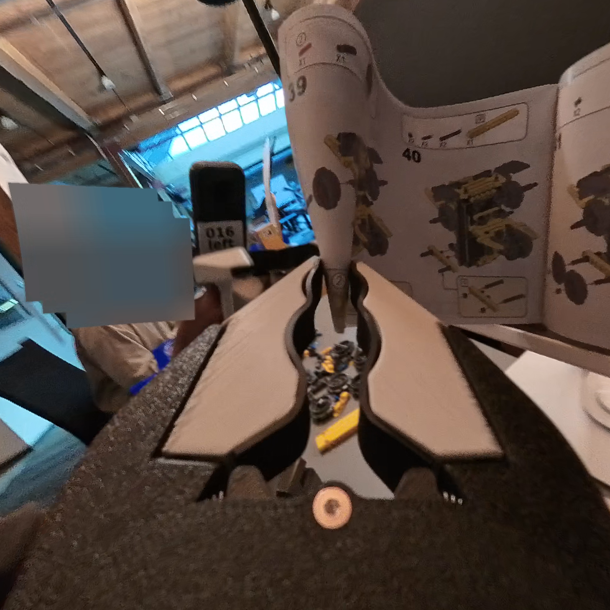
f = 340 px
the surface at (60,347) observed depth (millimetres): 4748
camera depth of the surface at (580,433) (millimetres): 254
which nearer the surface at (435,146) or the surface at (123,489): surface at (123,489)
